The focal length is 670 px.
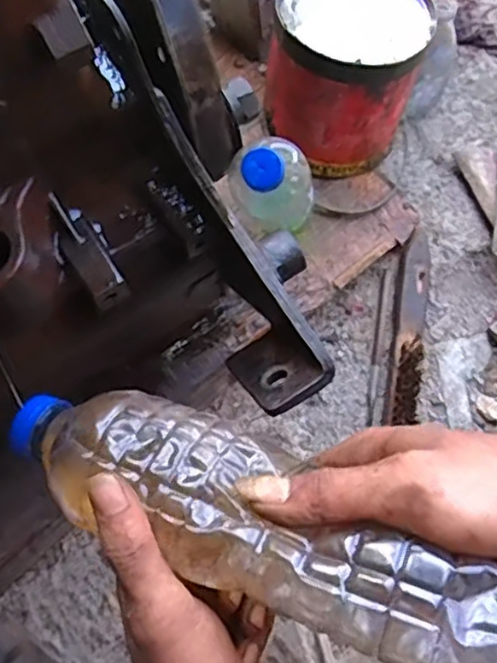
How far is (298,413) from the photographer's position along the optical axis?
66.8cm

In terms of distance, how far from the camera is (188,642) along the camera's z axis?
261 millimetres

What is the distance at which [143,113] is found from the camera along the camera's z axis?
40.4cm

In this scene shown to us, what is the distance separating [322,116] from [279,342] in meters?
0.28

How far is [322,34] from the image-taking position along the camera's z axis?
0.59 m

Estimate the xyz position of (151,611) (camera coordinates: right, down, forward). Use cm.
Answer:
(-3.6, 10.6, 25.8)

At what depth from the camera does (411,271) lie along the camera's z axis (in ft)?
2.25

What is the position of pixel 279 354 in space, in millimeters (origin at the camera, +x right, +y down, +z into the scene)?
(20, 15, 432)

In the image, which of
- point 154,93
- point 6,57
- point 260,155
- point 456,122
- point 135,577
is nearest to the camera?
point 135,577

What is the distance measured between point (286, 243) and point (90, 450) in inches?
7.47

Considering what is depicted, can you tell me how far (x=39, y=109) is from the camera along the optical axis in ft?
1.16

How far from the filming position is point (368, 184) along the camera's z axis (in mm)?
706

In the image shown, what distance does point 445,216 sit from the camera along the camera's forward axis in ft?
2.35

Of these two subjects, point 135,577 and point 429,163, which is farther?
point 429,163

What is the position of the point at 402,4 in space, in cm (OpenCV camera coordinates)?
(14.5, -30.7, 61.9)

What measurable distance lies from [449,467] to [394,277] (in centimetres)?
47.4

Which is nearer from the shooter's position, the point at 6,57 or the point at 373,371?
the point at 6,57

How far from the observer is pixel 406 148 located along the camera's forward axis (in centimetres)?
73.2

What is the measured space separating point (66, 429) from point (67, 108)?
0.18m

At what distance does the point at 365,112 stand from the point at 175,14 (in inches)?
9.73

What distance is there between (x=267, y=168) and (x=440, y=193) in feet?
1.05

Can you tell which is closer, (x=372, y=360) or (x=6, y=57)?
(x=6, y=57)

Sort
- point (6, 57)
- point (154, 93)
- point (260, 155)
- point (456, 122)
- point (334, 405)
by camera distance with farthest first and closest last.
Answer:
1. point (456, 122)
2. point (334, 405)
3. point (260, 155)
4. point (154, 93)
5. point (6, 57)
